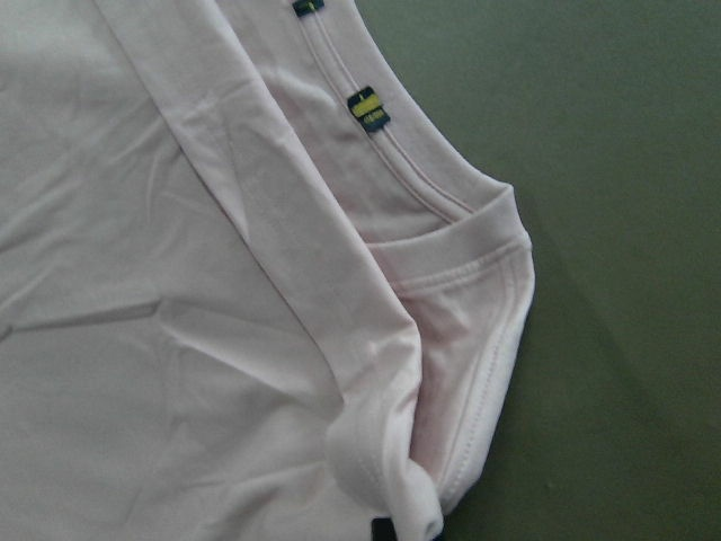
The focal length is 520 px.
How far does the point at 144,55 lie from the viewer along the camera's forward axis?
216 mm

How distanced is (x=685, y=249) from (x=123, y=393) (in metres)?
0.229

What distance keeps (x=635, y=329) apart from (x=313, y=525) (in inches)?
5.63

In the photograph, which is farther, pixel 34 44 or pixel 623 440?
pixel 34 44

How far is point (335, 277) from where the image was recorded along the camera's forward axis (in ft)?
0.670

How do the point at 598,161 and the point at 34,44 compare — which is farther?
the point at 34,44

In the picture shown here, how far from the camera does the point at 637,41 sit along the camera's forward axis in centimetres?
19.6

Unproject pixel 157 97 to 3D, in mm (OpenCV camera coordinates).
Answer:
(-85, -71, 216)

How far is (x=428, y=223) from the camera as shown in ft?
0.668

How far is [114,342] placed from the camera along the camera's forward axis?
0.218 meters

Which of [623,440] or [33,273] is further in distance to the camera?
[33,273]

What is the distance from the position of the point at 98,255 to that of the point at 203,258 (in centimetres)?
4.6

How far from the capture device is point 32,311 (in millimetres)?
222

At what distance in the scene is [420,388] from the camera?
0.647 feet

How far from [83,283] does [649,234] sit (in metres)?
0.226

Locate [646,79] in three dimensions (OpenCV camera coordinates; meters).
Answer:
(0.107, -0.071, 0.195)

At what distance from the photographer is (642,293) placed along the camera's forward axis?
19.5cm

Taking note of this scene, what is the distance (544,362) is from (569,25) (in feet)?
0.425

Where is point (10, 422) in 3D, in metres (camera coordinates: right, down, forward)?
(-0.151, 0.066, 0.223)

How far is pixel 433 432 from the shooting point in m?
0.190
